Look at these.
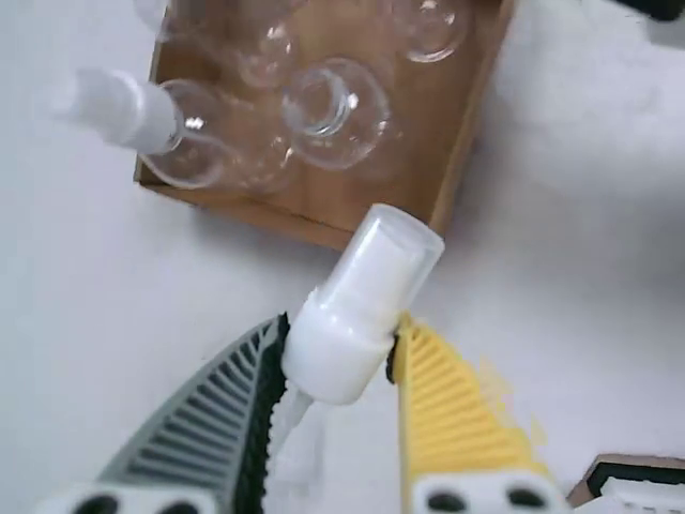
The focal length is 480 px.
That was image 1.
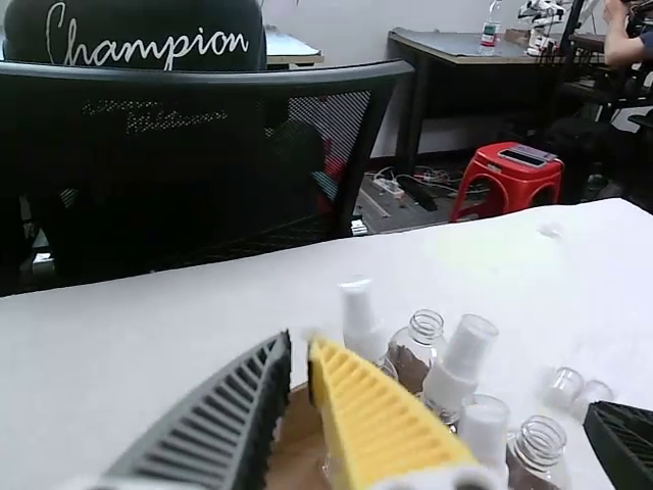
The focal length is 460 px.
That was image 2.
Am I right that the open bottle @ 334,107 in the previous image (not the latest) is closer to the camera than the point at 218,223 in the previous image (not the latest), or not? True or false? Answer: true
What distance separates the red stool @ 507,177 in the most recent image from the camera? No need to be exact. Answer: roughly 1.68 m
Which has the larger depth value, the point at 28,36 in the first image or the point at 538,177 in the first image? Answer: the point at 28,36 in the first image
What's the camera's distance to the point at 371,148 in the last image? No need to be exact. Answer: roughly 0.73 m
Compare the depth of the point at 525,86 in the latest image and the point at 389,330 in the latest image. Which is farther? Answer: the point at 525,86 in the latest image
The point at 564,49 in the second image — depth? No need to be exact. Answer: roughly 1.92 m
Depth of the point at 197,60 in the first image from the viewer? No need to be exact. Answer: roughly 0.27 m
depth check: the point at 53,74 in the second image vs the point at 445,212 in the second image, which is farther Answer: the point at 445,212 in the second image
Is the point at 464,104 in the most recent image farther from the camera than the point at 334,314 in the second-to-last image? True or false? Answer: true
